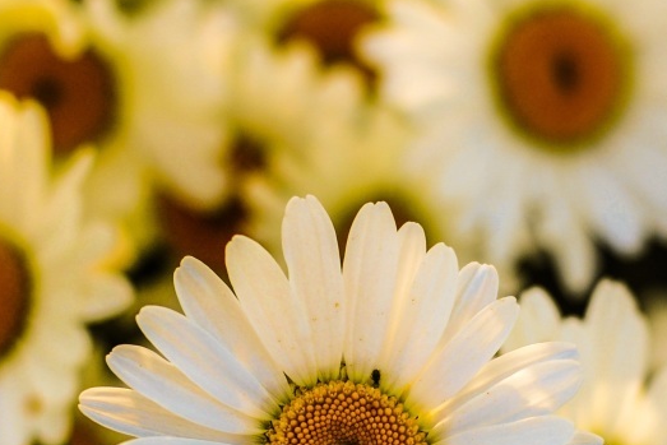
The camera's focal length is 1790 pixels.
distance camera the white petal @ 316,278
[cm] Tell me briefly. 18.5 cm, roughly.
What's the white petal @ 316,278's width (cm)? Tell me briefly. 0.5 cm or so.
Give me a length estimate for the white petal @ 316,278. [cm] Tell me briefly. Probably 1.9 cm.
